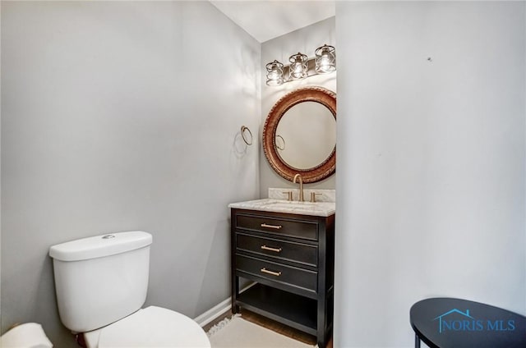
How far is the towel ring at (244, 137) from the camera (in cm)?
226.2
